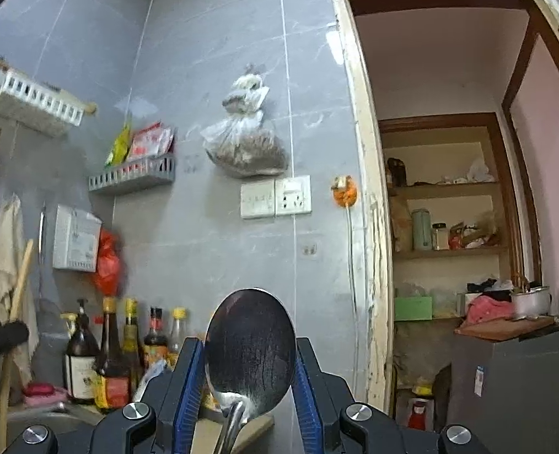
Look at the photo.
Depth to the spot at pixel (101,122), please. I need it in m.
About 0.925 metres

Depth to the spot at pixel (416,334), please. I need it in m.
About 1.770 metres

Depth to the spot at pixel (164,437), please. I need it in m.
About 0.064 metres

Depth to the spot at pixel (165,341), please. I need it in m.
About 0.759 metres

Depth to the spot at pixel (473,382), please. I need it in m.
About 0.939 metres

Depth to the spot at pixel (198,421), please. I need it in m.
About 0.608 metres

